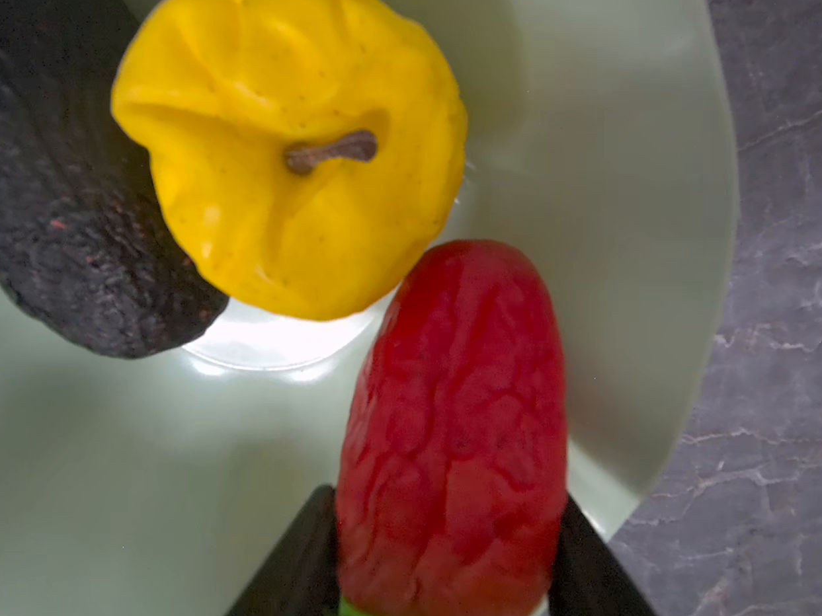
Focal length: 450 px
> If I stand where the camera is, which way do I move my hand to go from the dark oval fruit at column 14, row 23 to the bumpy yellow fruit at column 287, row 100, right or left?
Right
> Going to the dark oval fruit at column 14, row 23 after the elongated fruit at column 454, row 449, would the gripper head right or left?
Left
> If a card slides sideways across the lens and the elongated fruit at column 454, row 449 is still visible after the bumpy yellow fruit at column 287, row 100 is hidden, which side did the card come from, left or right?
Left
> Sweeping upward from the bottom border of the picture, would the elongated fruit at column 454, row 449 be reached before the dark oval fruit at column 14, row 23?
Yes
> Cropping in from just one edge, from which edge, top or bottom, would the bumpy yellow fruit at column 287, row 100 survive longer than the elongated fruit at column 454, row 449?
Bottom
